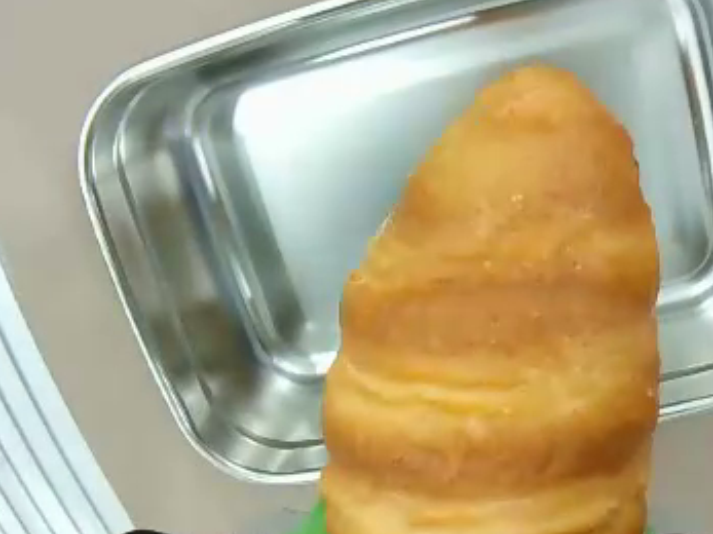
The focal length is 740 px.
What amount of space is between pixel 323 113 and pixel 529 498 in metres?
0.159

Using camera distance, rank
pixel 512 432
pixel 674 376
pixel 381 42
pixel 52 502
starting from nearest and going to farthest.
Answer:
pixel 512 432 → pixel 674 376 → pixel 381 42 → pixel 52 502

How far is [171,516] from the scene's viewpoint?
0.311 metres

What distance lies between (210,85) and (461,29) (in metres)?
0.078

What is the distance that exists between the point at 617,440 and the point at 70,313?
0.238m

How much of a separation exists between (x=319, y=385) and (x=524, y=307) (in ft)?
0.537

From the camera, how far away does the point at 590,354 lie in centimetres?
9.5

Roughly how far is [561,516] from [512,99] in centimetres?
5.8

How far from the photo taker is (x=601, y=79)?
0.679 ft

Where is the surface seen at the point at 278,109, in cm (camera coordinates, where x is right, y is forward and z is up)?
(-2.5, 23.1, 4.9)

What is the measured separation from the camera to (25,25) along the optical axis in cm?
24.3

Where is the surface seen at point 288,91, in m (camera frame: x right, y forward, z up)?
(-0.022, 0.228, 0.054)

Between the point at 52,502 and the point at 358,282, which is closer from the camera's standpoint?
the point at 358,282

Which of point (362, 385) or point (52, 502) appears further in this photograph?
point (52, 502)

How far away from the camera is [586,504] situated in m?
0.096

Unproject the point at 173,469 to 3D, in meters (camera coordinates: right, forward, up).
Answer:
(-0.079, 0.300, -0.084)

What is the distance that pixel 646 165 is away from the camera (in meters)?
0.213

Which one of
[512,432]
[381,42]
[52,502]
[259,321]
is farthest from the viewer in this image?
[52,502]

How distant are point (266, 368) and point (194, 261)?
4.5 cm

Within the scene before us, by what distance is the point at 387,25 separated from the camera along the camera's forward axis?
205mm

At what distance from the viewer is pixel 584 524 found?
95mm

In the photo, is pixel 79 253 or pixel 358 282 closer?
pixel 358 282

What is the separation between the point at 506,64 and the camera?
211 millimetres
